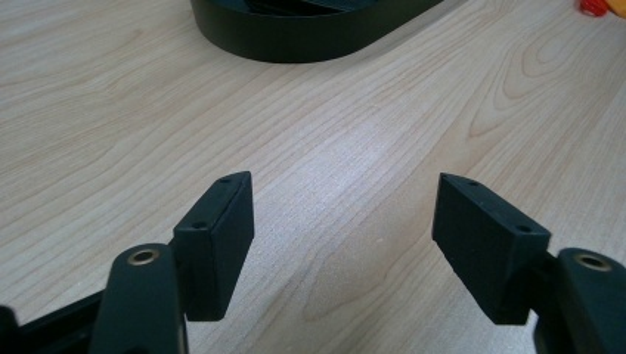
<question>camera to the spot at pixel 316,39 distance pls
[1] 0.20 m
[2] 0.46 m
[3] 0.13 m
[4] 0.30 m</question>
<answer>1</answer>
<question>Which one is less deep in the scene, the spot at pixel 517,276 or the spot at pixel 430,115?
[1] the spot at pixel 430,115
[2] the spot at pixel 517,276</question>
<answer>2</answer>
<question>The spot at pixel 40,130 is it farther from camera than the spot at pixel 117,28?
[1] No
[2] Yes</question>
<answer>1</answer>
